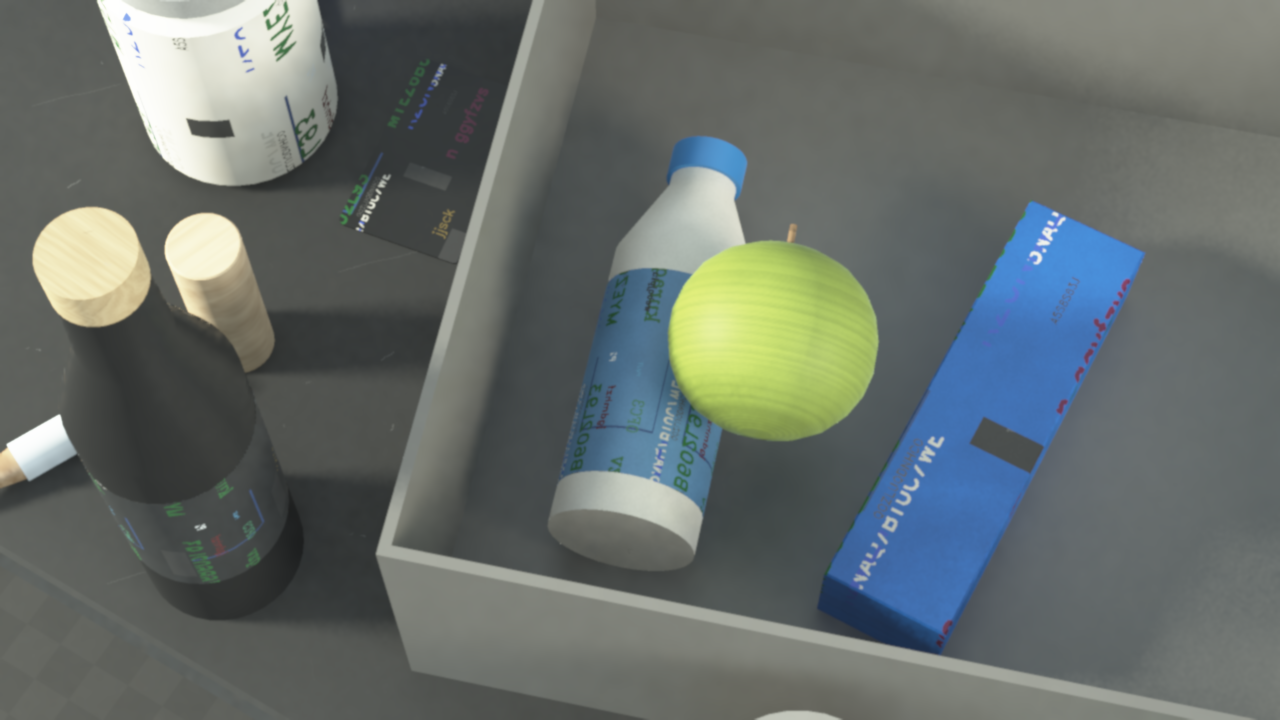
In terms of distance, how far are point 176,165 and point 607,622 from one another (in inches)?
11.92

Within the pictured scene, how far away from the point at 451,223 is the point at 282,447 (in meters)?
0.12

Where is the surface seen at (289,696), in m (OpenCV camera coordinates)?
(-0.129, 0.124, 0.810)

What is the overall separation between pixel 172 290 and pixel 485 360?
14.7 centimetres

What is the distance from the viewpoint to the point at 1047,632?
2.679 feet

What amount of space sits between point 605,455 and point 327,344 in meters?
0.14

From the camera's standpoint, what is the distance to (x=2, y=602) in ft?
4.98

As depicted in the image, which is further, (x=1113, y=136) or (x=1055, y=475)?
(x=1113, y=136)

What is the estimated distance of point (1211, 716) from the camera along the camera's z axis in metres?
0.68

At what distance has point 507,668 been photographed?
30.95 inches

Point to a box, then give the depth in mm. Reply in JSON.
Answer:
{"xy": [979, 433], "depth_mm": 810}

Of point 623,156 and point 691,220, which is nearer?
point 691,220

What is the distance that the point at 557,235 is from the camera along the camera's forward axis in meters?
0.89

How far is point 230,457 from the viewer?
2.351 feet

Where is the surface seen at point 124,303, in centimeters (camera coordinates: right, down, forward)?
(-14.8, -1.6, 63.2)

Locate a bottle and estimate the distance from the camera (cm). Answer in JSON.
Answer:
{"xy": [167, 425], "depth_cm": 68.5}

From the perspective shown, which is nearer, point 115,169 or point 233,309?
point 233,309

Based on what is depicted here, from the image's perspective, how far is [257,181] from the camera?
2.944ft

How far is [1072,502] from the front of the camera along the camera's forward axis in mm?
839
